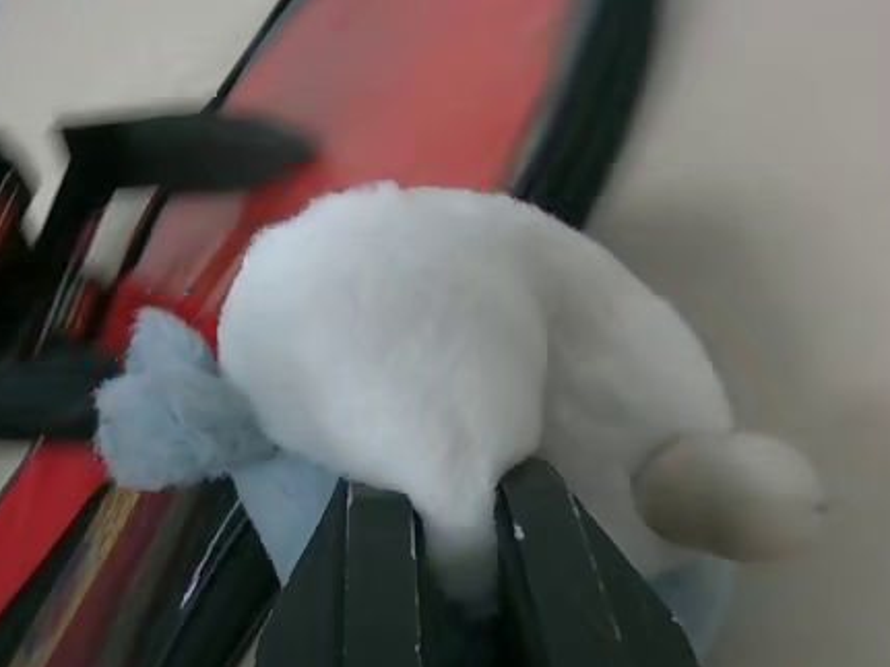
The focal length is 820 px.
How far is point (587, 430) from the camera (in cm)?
9.4
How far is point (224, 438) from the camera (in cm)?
9.3
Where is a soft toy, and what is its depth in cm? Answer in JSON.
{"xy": [420, 337], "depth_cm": 8.4}
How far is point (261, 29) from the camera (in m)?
0.302
